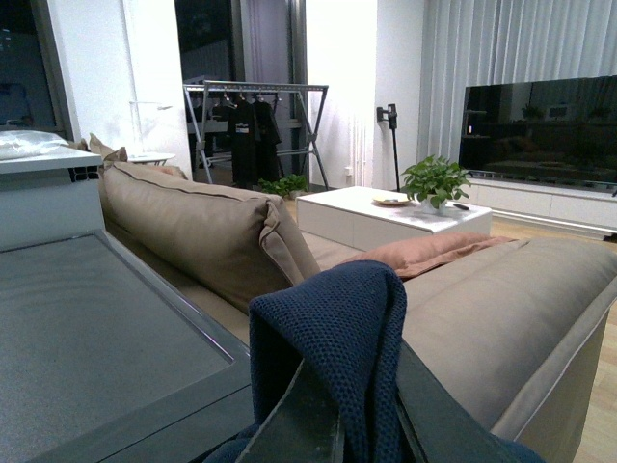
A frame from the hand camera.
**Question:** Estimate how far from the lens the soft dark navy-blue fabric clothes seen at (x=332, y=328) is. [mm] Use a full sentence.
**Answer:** Looking through the camera, the soft dark navy-blue fabric clothes seen at (x=332, y=328) is about 69 millimeters away.

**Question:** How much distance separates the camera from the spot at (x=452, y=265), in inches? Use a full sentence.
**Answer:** The spot at (x=452, y=265) appears at a camera distance of 35.0 inches.

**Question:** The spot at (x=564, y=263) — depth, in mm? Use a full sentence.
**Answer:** The spot at (x=564, y=263) lies at roughly 836 millimeters from the camera.

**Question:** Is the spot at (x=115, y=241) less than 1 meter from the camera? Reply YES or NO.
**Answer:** YES

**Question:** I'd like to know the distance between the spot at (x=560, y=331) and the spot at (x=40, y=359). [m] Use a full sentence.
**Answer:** Taking depth into account, the spot at (x=560, y=331) and the spot at (x=40, y=359) are 0.761 meters apart.

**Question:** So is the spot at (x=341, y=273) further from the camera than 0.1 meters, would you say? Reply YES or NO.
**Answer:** NO

